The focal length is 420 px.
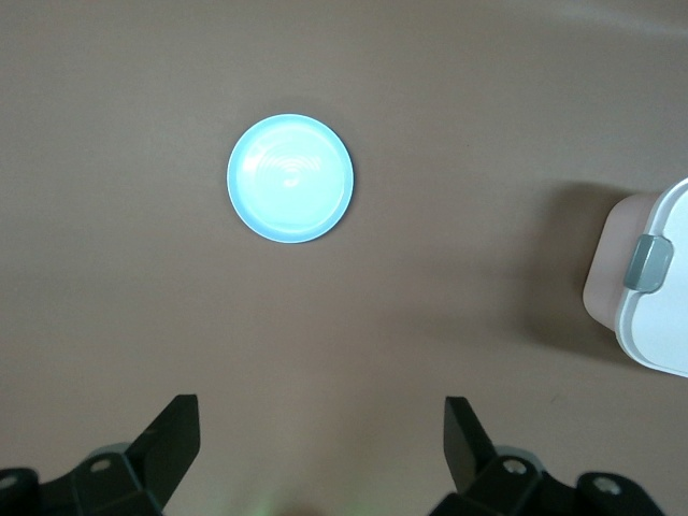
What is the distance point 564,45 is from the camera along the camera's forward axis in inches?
23.06

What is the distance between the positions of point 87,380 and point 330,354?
15.95 inches

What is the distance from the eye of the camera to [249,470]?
2.291 ft

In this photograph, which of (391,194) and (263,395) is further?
(263,395)

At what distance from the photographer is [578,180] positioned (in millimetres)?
613

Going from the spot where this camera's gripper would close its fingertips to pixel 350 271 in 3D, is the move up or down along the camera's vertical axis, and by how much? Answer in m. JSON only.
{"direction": "up", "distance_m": 0.049}

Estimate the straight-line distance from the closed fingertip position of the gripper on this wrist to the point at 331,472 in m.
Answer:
0.604

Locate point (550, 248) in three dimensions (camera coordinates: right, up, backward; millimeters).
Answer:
(309, 21, -629)

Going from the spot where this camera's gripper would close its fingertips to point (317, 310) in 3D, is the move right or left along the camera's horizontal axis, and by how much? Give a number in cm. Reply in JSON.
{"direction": "left", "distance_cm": 3.6}

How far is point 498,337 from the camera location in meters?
0.652

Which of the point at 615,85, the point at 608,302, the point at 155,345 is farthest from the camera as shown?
the point at 155,345

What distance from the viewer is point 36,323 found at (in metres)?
0.669

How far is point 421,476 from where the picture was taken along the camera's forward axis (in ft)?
2.268

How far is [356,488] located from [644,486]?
0.476 metres

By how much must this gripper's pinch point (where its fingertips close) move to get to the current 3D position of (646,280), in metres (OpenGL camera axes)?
(0.354, 0.042, -0.310)

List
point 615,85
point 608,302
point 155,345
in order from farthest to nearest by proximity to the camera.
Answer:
1. point 155,345
2. point 615,85
3. point 608,302

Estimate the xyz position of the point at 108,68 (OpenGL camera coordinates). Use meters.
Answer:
(-0.352, 0.286, -0.608)

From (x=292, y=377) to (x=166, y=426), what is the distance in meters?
0.563

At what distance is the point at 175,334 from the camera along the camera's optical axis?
666 millimetres

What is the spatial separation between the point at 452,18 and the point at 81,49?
53.9 centimetres

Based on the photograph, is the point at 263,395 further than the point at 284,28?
Yes

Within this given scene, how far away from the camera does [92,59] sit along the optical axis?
1.989 ft

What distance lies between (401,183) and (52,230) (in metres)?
0.547

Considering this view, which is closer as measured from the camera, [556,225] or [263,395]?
[556,225]

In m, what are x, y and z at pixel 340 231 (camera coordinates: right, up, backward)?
(-0.011, 0.047, -0.634)

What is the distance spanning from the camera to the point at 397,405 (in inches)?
26.51

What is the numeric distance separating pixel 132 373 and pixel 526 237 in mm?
662
